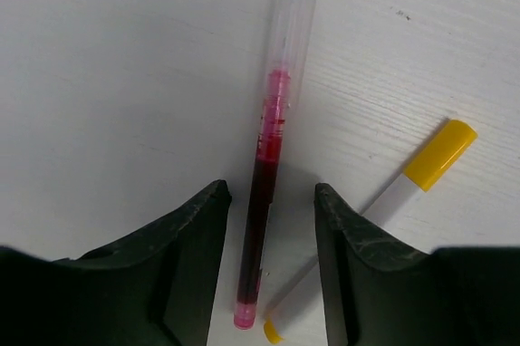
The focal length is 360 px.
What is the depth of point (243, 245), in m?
0.15
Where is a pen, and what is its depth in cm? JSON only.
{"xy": [294, 4], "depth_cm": 13.3}
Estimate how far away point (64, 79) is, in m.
0.14
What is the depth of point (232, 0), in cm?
13.3
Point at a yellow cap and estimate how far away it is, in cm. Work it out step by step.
Pixel: (456, 136)
Edges: (414, 182), (466, 124)
Apparent size = √((466 − 414)² + (182 − 124)²) = 78 px
Actual size ≈ 3.0 cm
Depth = focal length × actual size / apparent size = 360 × 3.0 / 78 = 13.8 cm
